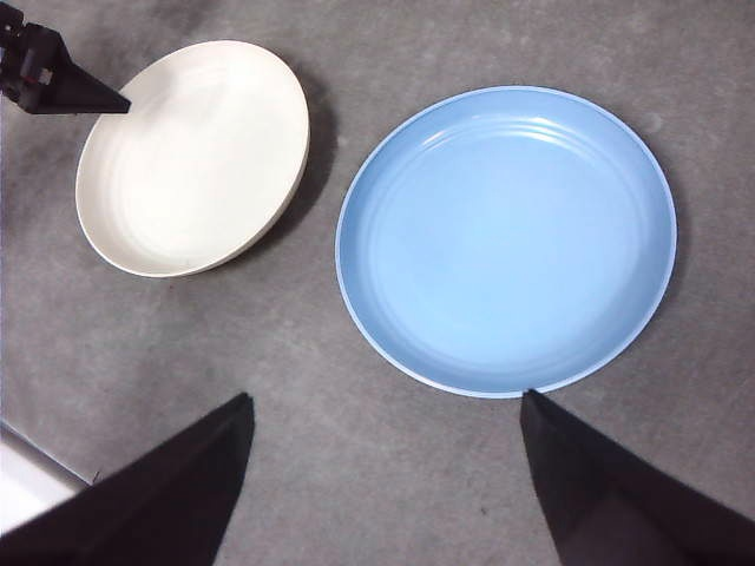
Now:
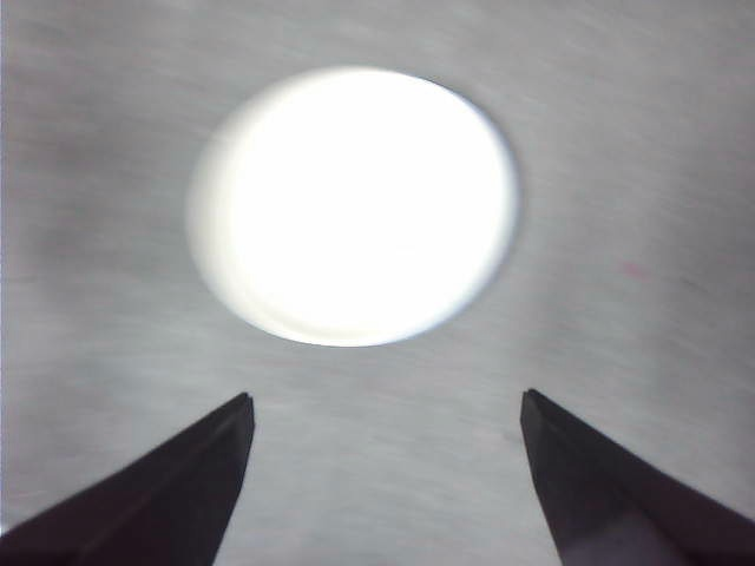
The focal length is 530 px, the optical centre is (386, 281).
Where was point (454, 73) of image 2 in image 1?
[626, 98]
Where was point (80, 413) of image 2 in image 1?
[174, 404]
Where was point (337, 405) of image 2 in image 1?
[432, 456]
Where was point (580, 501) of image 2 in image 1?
on the gripper
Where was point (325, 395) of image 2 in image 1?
[419, 442]
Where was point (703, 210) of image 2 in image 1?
out of view
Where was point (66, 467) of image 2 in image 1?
hidden
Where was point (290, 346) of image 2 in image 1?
[390, 378]
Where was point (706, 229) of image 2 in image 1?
out of view
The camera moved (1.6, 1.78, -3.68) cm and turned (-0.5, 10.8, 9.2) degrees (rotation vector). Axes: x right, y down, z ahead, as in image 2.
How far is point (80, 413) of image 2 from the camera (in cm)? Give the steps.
Same point in image 1: (174, 404)
Lens distortion: small
Corrected for the turn = (174, 404) rotated by (0.5, -10.8, -9.2) degrees = (74, 455)
Disparity in y = 455 − 413 = 42 px
Pixels from centre = 455 − 281 = 174 px
Depth = (focal length × move down − pixels from centre × move ahead) / disparity = (530 × 1.78 − 174 × (-3.68)) / 42 = (943.4 − (-640.32)) / 42 = 1583.72 / 42 = 37.7 cm
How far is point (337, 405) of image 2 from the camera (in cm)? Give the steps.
Same point in image 1: (432, 456)
Lens distortion: small
Corrected for the turn = (432, 456) rotated by (0.5, -10.8, -9.2) degrees = (359, 449)
Disparity in y = 449 − 405 = 44 px
Pixels from centre = 449 − 281 = 168 px
Depth = (focal length × move down − pixels from centre × move ahead) / disparity = (530 × 1.78 − 168 × (-3.68)) / 44 = (943.4 − (-618.24)) / 44 = 1561.64 / 44 = 35.5 cm
